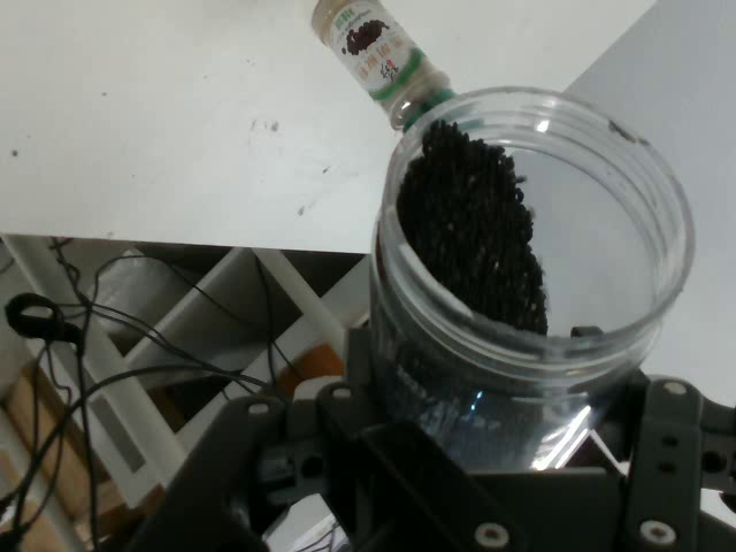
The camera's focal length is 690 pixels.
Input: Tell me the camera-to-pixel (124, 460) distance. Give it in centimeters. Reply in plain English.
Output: It's roughly 137.3 cm from the lens.
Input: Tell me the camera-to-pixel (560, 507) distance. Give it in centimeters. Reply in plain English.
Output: It's roughly 10.8 cm from the lens.
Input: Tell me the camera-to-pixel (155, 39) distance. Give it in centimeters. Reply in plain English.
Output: It's roughly 31.1 cm from the lens.
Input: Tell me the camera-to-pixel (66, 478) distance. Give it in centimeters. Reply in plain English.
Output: It's roughly 157.0 cm from the lens.
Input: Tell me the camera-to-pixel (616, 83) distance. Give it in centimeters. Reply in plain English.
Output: It's roughly 83.6 cm from the lens.
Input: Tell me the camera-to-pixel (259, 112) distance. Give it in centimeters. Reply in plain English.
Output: It's roughly 40.8 cm from the lens.
